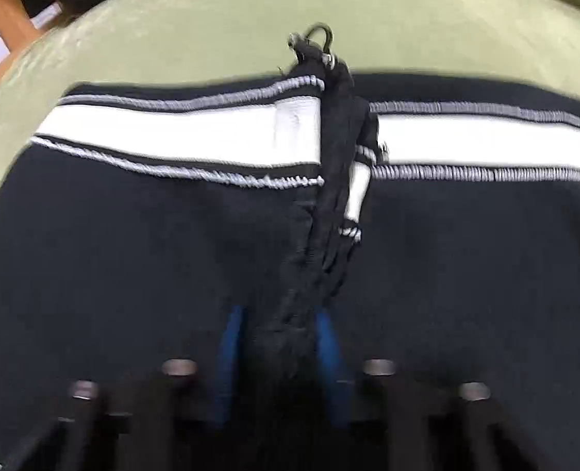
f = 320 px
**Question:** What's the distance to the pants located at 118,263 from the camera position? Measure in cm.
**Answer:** 12.3

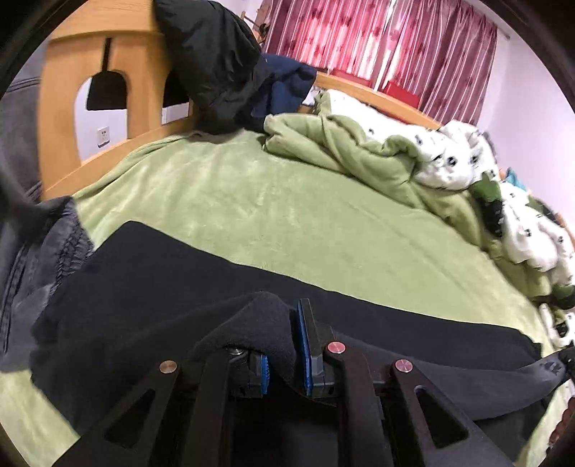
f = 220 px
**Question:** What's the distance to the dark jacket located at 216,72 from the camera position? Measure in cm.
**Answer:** 37.2

